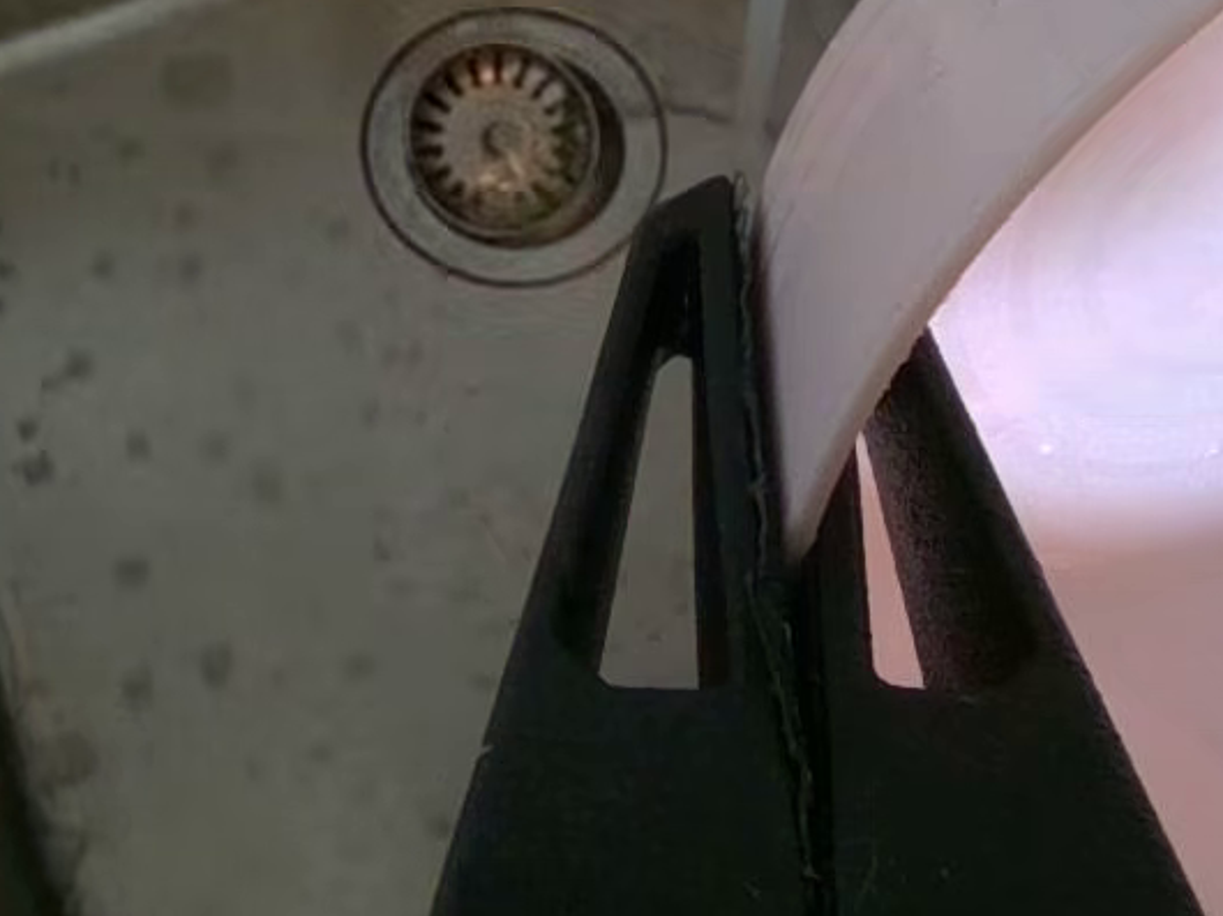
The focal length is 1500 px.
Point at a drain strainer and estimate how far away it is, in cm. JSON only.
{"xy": [518, 137], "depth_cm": 56.1}
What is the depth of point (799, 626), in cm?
9.3
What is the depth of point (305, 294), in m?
0.554
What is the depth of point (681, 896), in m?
0.075
